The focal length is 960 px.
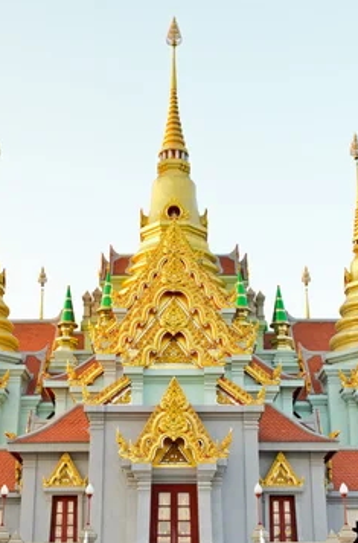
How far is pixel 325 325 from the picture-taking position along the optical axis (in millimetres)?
41401

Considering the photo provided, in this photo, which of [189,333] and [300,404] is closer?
[189,333]

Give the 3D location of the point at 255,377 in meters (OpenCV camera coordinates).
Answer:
(2.02, 2.81, 25.30)

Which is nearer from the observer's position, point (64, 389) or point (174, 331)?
point (174, 331)

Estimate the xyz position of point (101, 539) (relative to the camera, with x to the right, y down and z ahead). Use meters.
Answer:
(-1.64, 5.66, 20.12)

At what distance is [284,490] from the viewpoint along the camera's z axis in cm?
2226

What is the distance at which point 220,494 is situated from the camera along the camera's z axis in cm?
2040

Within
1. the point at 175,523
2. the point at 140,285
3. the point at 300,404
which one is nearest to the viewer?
the point at 175,523

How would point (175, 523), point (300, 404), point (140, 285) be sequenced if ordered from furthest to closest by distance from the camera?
point (300, 404)
point (140, 285)
point (175, 523)

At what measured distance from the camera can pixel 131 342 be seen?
22.0 meters

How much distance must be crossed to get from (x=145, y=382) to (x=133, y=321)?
166 cm

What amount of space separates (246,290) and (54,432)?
1561cm

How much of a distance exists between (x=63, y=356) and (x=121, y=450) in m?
14.5

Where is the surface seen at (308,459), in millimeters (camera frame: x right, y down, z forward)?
(3096, 4501, 22788)

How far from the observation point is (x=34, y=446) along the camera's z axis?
22.7 metres

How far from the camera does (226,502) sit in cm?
2060

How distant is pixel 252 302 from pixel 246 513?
63.7ft

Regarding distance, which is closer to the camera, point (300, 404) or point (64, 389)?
point (64, 389)

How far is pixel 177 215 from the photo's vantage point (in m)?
37.2

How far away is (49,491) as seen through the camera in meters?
22.4

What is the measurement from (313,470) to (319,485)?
0.38 meters

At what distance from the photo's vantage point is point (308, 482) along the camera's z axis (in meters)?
22.6

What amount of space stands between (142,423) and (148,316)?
8.77 feet
